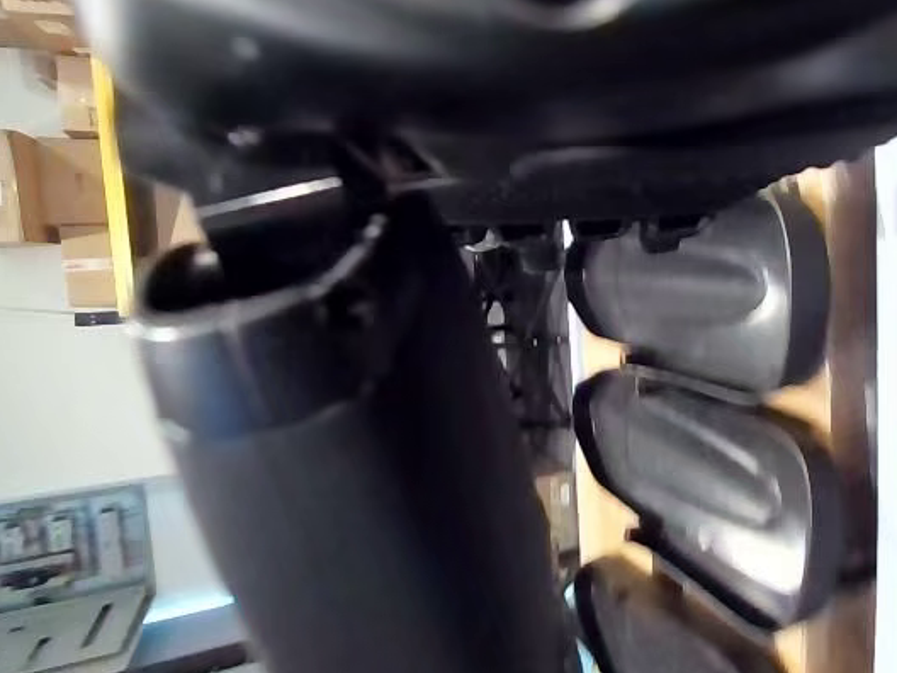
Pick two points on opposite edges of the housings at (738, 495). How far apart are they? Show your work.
True size: about 23.8 cm
Opposite edges: (588, 378), (837, 573)
Size in the image = sqrt((837 - 588)^2 + (573 - 378)^2) = 316 px
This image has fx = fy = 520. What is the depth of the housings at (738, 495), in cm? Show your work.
Depth = focal length * true size / size in the image = 520 * 23.8 / 316 = 39.2 cm
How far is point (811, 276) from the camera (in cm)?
28.2
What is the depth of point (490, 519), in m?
0.069
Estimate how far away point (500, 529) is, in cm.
7.1
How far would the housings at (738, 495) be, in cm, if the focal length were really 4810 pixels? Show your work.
Depth = focal length * true size / size in the image = 4810 * 23.8 / 316 = 362.3 cm
